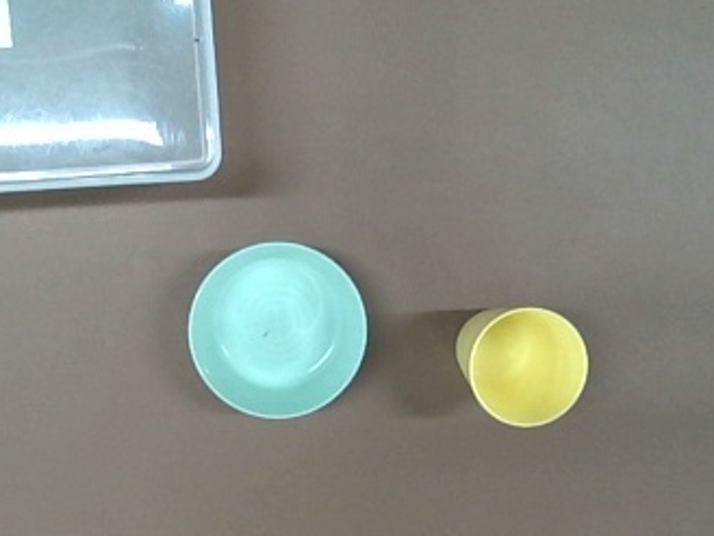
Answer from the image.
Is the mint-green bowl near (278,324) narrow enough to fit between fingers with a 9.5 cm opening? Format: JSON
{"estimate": false}
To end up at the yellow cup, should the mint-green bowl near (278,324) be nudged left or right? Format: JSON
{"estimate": "right"}
